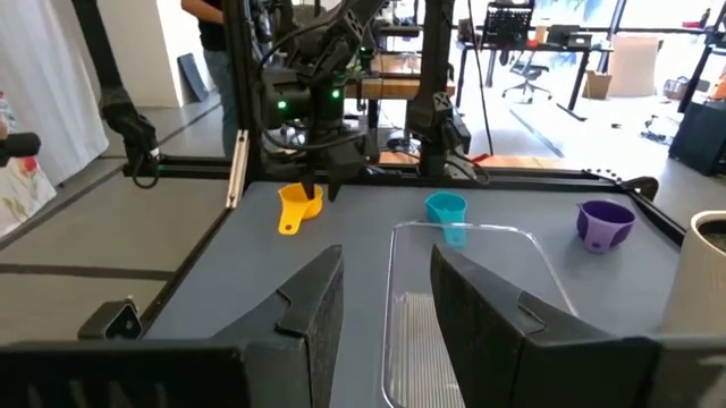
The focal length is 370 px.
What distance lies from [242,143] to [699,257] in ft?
2.188

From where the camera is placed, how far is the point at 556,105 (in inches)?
171.10

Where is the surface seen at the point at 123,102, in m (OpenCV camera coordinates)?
(-0.425, -0.184, 0.658)

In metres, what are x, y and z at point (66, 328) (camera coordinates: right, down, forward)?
(-1.139, 0.473, 1.422)

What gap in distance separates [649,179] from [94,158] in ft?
10.808

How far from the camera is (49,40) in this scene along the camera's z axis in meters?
2.326

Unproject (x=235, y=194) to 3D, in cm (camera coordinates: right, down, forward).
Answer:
(-22.8, -2.1, 67.5)

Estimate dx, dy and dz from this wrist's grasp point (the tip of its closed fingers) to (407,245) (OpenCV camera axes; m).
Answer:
(0.062, 0.043, 0.471)

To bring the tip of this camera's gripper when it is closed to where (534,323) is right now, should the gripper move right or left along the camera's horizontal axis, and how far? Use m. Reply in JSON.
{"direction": "right", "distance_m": 0.020}

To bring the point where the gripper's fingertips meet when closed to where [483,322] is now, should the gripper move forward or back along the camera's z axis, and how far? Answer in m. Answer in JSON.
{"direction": "back", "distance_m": 0.034}

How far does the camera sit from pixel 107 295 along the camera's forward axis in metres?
1.583

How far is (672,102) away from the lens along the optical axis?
4.037m

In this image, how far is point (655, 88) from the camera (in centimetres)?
390.3

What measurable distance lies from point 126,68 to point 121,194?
6.940 feet

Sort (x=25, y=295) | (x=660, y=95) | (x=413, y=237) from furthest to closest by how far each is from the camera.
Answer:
1. (x=660, y=95)
2. (x=25, y=295)
3. (x=413, y=237)

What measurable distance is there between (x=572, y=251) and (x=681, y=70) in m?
4.589

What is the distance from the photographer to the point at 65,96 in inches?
96.26

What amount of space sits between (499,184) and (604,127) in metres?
3.862

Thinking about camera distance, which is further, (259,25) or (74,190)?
(74,190)

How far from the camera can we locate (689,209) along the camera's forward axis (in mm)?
2445

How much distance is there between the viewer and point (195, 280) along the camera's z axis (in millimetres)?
506

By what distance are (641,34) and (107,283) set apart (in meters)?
4.968

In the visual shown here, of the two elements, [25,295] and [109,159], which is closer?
[25,295]

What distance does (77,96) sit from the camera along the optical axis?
2.551m

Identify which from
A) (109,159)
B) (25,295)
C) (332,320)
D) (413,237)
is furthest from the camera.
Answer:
(109,159)

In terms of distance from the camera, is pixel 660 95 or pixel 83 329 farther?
pixel 660 95

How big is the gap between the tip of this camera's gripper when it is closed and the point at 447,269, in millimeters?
19
